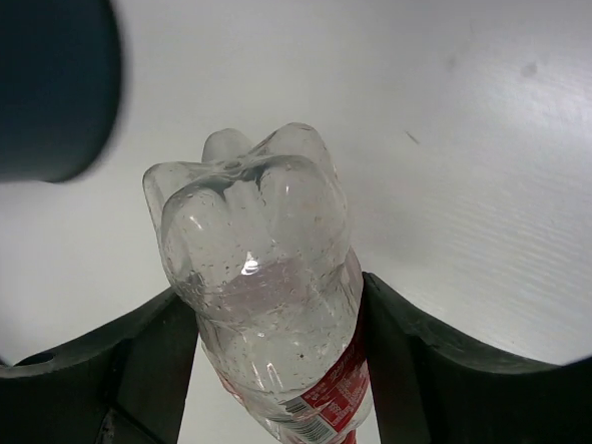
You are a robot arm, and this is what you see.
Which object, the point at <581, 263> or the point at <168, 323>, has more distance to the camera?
The point at <581, 263>.

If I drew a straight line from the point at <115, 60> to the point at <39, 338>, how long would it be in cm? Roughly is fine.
35 cm.

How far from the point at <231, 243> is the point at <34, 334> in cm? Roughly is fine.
51 cm.

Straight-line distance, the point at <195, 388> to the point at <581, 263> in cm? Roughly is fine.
34 cm.

